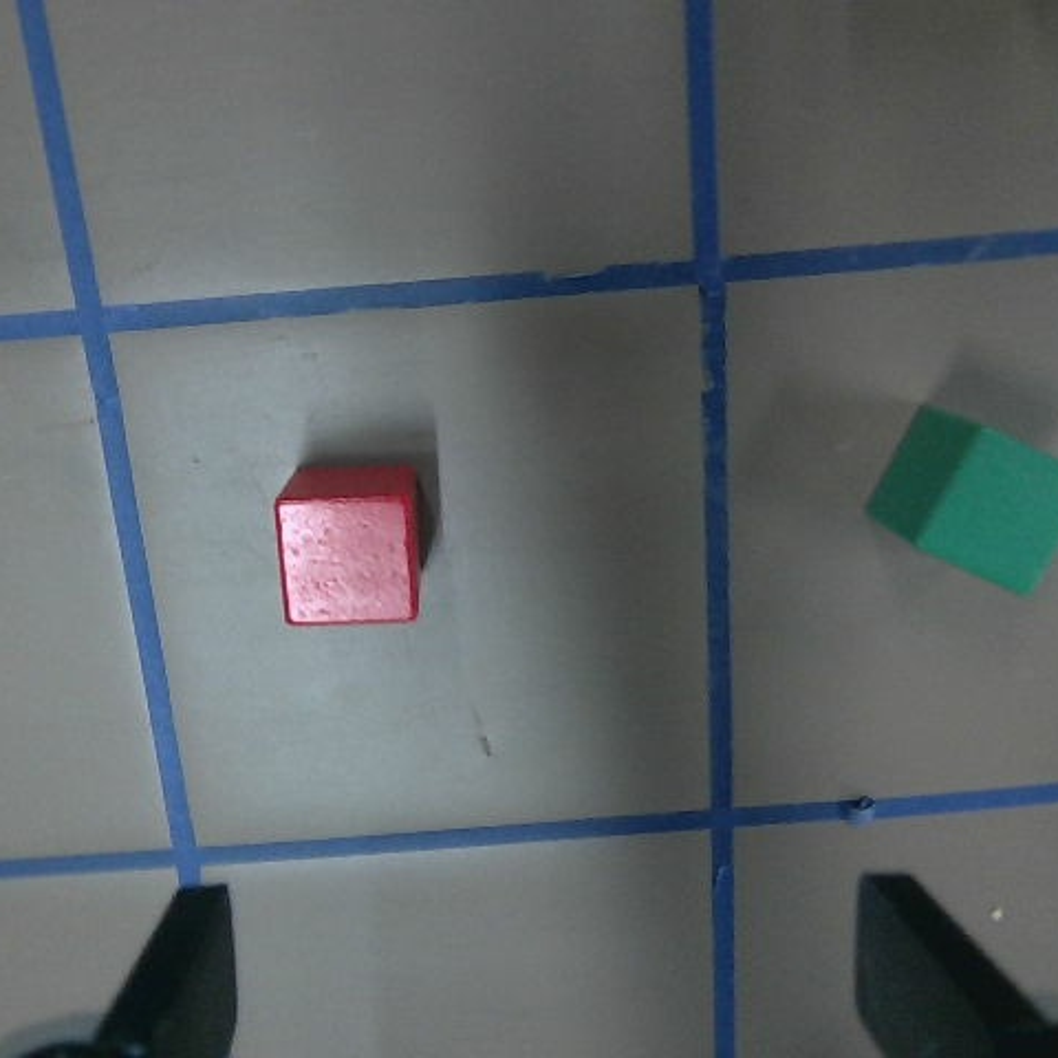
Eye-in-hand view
the red block width, estimated (cm) = 4.9
sensor-to-red block distance (cm) = 36.6
